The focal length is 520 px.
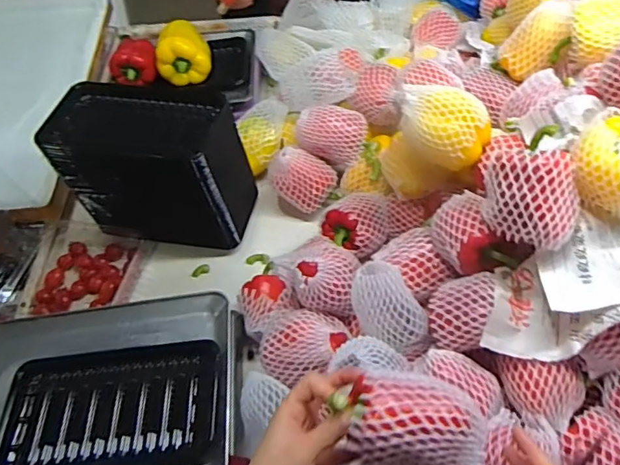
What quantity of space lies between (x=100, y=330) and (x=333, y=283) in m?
0.31

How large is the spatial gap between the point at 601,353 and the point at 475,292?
14.9 centimetres

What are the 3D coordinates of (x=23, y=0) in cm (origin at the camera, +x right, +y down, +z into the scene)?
(-62.1, -50.8, 117.9)

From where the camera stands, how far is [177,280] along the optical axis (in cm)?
88.7

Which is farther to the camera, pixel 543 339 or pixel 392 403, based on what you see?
pixel 543 339

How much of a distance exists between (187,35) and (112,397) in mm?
634

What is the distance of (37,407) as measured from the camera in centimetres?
65.5

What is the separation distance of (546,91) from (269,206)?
492 mm

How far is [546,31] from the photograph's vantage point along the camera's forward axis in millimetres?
714

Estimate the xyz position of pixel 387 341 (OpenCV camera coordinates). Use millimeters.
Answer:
(98, 136, 656)

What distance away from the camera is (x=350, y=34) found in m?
1.00

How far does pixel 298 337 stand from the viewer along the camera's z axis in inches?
25.88

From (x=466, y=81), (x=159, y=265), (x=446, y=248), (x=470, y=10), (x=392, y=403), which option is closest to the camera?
(x=392, y=403)

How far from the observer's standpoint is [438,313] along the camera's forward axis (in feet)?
2.04

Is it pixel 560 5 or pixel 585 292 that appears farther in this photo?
pixel 560 5

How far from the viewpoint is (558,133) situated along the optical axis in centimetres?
60.3

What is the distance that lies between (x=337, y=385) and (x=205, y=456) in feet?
0.67

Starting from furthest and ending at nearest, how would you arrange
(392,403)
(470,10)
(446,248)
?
(470,10) > (446,248) > (392,403)

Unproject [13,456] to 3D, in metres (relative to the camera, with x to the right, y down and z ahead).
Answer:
(-0.322, 0.245, 0.625)

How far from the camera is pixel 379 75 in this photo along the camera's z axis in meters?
0.86

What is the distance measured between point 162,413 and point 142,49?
25.02 inches

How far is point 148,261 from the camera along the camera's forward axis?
2.944ft
